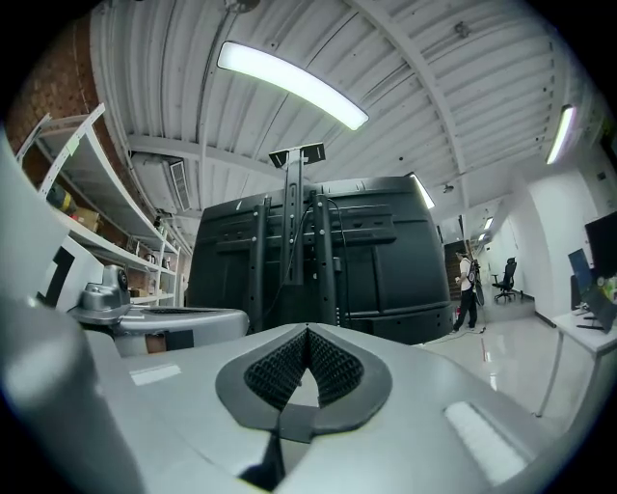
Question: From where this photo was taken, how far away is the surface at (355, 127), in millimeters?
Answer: It's about 1029 millimeters away.

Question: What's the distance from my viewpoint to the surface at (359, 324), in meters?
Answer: About 0.422 meters.

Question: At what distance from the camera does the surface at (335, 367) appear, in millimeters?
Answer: About 71 millimeters from the camera.

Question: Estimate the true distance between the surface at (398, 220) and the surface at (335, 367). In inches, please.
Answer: Looks like 22.6 inches.

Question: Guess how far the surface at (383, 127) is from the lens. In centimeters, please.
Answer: 129.5 centimeters from the camera.

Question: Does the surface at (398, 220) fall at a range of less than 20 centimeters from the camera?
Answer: no

